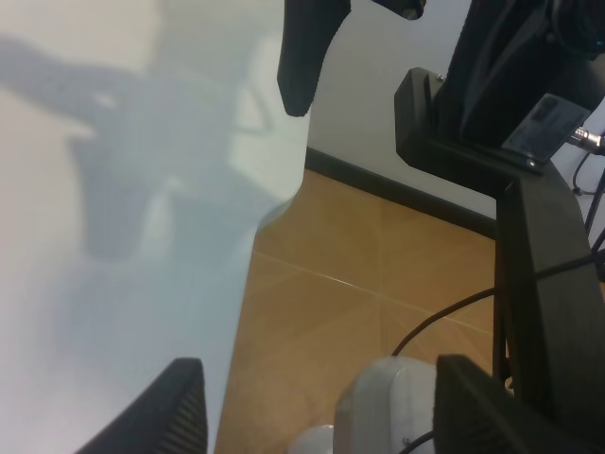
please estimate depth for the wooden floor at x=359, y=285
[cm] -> 121.9
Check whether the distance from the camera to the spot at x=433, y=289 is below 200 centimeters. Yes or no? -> Yes.
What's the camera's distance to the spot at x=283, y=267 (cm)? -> 116.5
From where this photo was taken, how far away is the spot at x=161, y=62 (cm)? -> 34.9
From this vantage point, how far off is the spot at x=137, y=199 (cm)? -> 28.5
